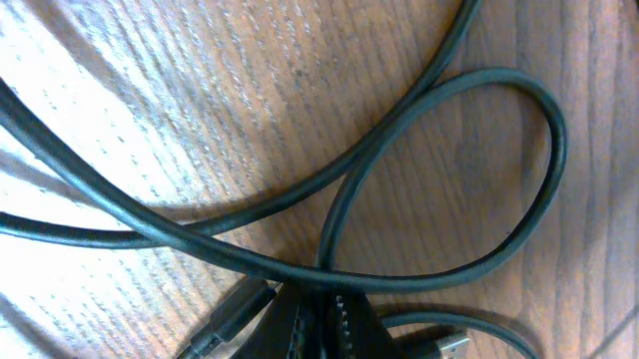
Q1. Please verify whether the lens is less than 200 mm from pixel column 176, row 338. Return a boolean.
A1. True

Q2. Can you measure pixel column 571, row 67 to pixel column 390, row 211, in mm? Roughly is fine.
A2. 69 mm

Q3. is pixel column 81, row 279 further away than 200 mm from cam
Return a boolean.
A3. False

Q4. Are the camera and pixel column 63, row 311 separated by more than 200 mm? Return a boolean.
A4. False

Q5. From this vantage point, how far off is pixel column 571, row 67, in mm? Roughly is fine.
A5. 95 mm

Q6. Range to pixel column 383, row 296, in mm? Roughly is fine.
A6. 108 mm

